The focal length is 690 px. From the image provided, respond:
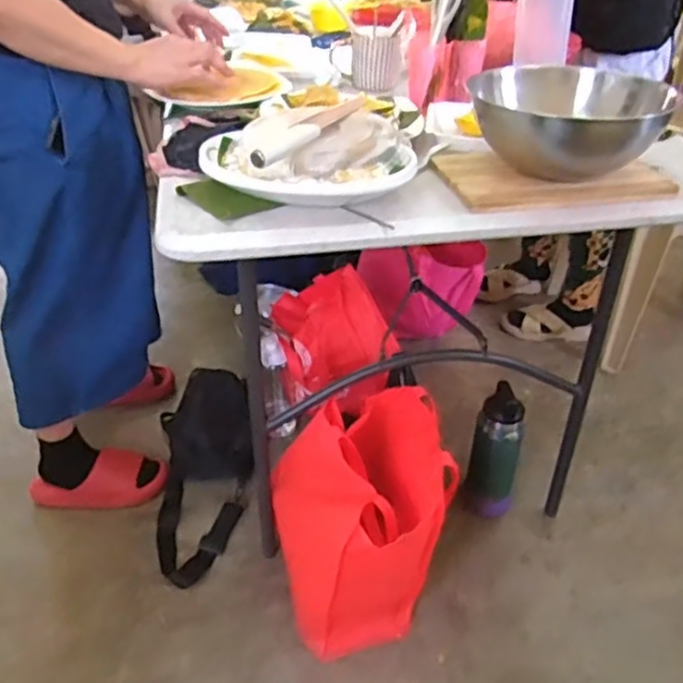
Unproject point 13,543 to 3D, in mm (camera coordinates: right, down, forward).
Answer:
(-637, 393, 1356)

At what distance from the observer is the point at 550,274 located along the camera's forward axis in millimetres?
2172

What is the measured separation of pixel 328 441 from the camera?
1080 mm

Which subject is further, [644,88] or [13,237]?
[13,237]

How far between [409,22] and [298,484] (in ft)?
3.06

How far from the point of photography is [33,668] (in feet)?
3.78

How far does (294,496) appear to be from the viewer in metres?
1.15

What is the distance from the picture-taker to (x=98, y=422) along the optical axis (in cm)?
163.6

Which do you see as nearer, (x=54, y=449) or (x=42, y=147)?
(x=42, y=147)

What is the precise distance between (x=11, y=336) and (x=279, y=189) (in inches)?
27.61

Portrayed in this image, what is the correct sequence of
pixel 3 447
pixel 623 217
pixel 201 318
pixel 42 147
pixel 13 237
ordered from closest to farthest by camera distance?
1. pixel 623 217
2. pixel 42 147
3. pixel 13 237
4. pixel 3 447
5. pixel 201 318

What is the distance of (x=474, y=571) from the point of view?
1.42 metres

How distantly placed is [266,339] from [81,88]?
633 millimetres

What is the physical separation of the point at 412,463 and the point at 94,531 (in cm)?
70.2

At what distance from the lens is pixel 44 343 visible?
1248 mm

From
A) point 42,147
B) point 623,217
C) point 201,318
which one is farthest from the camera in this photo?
point 201,318

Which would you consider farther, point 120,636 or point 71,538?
point 71,538

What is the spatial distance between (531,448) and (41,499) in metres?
1.15

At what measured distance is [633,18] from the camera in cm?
150.3

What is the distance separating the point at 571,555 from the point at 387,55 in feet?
3.29

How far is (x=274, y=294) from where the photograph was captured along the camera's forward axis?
1.92m

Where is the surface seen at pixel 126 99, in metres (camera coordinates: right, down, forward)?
(-0.347, -0.390, 1.113)

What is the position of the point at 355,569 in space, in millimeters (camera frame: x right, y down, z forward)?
(19, 311, 944)
